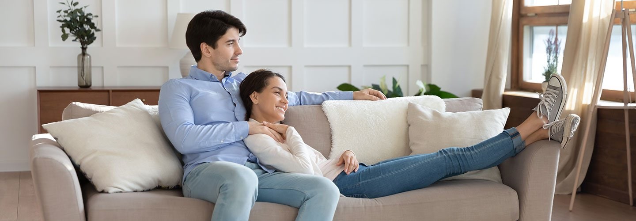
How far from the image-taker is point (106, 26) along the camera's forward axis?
474 centimetres

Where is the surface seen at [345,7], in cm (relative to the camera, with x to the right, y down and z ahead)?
(22, -83, 511)

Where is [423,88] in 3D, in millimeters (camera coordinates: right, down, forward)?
(768, -162, 4605)

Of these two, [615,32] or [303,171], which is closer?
[303,171]

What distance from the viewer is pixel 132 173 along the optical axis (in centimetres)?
233

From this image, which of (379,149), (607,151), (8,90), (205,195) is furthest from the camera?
(8,90)

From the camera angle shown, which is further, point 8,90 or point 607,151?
point 8,90

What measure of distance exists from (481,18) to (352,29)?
3.54ft

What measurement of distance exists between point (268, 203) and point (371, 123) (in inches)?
30.3

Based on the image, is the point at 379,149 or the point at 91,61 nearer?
the point at 379,149

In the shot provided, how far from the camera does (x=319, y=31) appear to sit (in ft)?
16.7

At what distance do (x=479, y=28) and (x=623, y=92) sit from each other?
1783 millimetres

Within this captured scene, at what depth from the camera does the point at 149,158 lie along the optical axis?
2398mm

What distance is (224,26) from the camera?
2.62m

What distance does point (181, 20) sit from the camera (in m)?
4.52

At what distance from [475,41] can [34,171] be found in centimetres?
396

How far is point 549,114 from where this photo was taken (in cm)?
253

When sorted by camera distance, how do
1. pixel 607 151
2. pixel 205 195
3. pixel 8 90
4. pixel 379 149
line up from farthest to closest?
pixel 8 90, pixel 607 151, pixel 379 149, pixel 205 195

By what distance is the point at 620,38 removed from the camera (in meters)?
3.96

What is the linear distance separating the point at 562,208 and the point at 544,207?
1.28m

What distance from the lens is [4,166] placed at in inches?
187

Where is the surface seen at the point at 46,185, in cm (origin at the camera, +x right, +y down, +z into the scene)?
(-90, 25, 211)

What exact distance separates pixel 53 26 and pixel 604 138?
12.7ft
